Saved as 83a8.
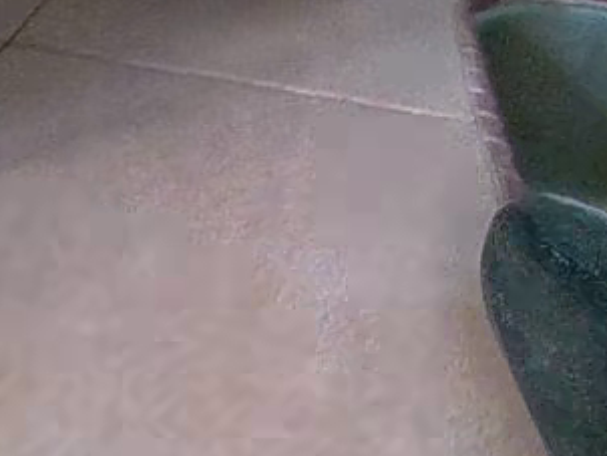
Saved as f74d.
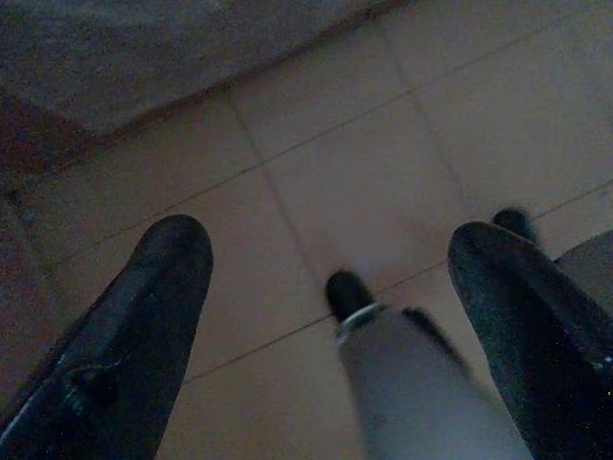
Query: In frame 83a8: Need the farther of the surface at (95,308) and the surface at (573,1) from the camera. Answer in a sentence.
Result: The surface at (573,1) is further away.
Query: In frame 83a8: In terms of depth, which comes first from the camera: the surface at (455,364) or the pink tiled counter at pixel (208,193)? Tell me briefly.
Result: The surface at (455,364), it seems.
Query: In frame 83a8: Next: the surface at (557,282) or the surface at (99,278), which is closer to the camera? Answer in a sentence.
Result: The closer one is the surface at (557,282).
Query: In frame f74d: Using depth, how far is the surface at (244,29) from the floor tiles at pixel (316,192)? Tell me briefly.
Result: Best guess: 27.2 centimeters.
